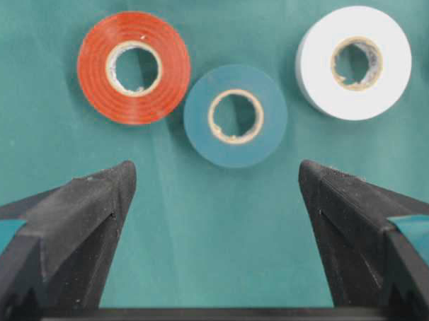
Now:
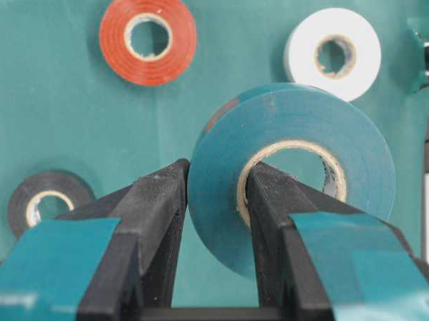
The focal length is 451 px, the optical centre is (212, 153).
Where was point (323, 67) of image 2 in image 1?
[343, 78]
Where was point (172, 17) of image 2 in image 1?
[158, 42]
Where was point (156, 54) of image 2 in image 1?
[145, 87]
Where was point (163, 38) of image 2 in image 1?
[152, 67]
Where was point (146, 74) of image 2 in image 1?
[137, 112]
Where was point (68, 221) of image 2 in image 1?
on the gripper
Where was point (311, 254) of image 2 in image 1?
on the gripper
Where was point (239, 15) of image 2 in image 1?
[238, 29]
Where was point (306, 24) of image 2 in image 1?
[318, 30]
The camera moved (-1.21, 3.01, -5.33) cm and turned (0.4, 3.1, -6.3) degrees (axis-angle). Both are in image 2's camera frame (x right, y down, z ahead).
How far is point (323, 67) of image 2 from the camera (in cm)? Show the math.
In image 1: (343, 78)
Lens distortion: small
With the camera's turn undone = (343, 78) rotated by (-0.4, -3.1, 6.3) degrees = (324, 96)
Shift in y = 96 - 67 = 29 px
Pixels from centre = 96 - 153 = -57 px
Depth = (focal length * move down - pixels from centre * move ahead) / shift = (451 * 3.01 - (-57) * (-5.33)) / 29 = (1357.51 - 303.81) / 29 = 1053.7 / 29 = 36.3 cm
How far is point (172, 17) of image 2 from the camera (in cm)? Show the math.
In image 1: (158, 42)
Lens distortion: small
With the camera's turn undone = (158, 42) rotated by (-0.4, -3.1, 6.3) degrees = (146, 38)
Shift in x = 146 - 172 = -26 px
Pixels from centre = 146 - 212 = -66 px
Depth = (focal length * move right - pixels from centre * move ahead) / shift = (451 * (-1.21) - (-66) * (-5.33)) / (-26) = (-545.71 - 351.78) / (-26) = -897.49 / (-26) = 34.5 cm
